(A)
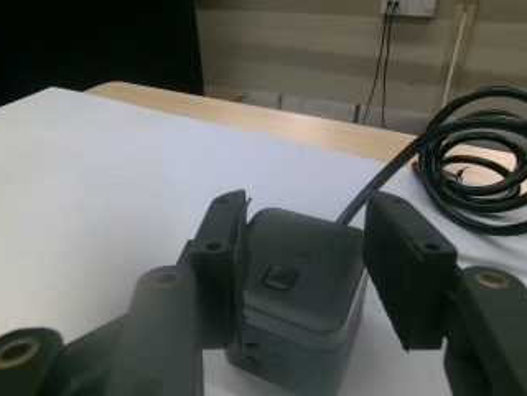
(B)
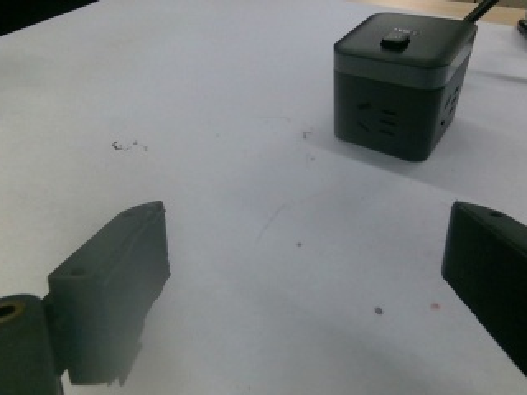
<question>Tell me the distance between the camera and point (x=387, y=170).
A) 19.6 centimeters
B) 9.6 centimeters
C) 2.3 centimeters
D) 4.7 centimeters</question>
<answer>A)</answer>
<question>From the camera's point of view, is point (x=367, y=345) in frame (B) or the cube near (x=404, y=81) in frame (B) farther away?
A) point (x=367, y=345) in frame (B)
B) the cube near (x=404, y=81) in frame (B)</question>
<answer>B)</answer>
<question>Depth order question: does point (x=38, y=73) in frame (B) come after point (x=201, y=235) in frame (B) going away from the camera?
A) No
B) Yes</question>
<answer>B)</answer>
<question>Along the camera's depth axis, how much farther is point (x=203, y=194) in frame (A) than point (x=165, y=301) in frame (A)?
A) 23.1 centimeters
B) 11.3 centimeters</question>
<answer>A)</answer>
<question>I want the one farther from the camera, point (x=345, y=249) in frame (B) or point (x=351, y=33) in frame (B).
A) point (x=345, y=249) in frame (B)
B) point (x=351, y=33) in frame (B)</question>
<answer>B)</answer>
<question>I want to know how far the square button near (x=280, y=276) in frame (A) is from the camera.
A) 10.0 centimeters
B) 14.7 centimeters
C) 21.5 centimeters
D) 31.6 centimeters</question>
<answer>B)</answer>
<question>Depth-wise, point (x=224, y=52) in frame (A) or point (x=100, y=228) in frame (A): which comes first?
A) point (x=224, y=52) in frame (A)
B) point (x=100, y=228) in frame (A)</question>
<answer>B)</answer>
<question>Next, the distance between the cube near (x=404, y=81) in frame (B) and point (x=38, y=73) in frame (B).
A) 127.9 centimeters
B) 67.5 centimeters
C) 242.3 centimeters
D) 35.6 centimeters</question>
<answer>D)</answer>
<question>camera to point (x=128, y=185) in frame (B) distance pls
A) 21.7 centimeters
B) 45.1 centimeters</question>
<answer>A)</answer>
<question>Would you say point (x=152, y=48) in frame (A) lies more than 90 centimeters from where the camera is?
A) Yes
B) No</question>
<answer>A)</answer>
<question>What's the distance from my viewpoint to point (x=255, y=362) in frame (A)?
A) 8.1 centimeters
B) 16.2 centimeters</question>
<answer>B)</answer>
